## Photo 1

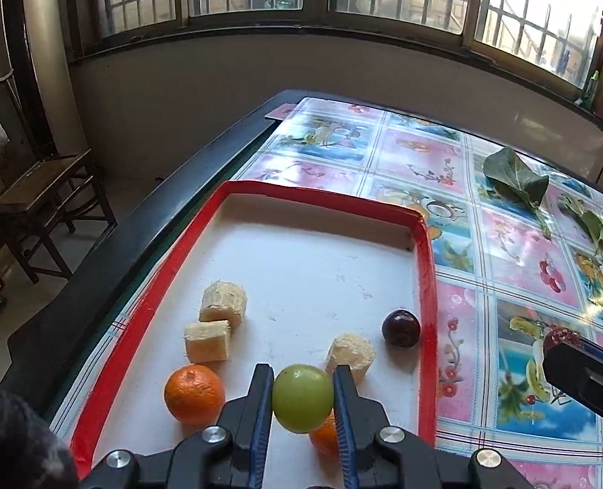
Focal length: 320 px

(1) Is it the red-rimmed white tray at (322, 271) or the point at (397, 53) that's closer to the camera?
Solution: the red-rimmed white tray at (322, 271)
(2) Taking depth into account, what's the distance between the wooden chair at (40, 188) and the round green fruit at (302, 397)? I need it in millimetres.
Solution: 1319 mm
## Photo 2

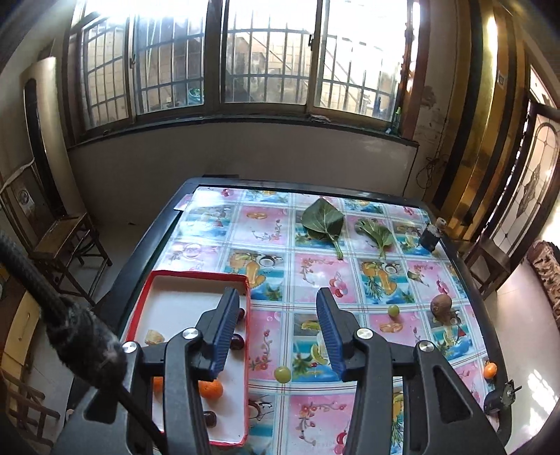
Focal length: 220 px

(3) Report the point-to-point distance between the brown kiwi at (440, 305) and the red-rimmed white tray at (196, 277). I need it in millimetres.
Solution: 499 mm
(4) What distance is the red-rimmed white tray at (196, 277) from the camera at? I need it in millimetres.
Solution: 388 mm
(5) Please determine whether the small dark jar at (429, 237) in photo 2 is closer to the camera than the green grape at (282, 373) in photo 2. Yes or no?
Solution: no
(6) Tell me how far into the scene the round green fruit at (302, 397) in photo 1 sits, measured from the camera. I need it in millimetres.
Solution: 102 mm
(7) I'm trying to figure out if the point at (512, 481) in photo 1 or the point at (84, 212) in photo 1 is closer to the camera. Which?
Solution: the point at (512, 481) in photo 1
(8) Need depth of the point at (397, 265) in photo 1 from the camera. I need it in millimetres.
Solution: 280 mm
